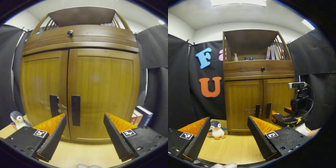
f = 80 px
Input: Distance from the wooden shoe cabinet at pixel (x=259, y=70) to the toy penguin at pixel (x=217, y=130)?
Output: 55.7 cm
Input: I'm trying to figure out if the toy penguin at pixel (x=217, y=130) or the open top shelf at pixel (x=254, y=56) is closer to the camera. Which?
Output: The toy penguin
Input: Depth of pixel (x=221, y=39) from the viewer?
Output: 81.8 cm
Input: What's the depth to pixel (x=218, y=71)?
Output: 73.2 cm
